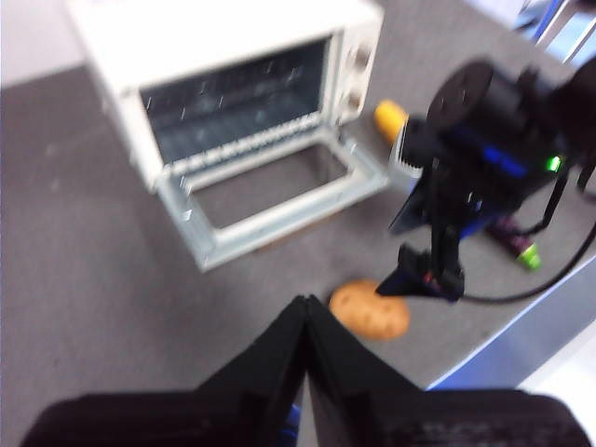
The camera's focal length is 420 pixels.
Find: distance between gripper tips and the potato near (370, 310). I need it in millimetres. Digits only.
389
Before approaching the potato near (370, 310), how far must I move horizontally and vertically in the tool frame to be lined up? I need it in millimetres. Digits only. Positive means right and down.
[76, 199]
